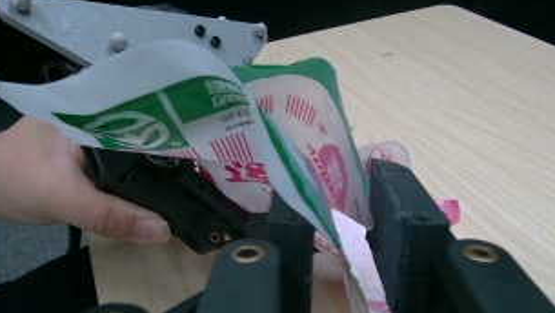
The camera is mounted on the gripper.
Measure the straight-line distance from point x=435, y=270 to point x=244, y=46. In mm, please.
~127 mm
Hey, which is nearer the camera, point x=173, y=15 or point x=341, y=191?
Point x=341, y=191
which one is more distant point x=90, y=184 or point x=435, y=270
Point x=90, y=184
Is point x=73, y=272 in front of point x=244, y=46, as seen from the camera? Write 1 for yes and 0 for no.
0
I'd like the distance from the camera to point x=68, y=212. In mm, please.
~189 mm
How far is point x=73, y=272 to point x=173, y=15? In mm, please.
~284 mm
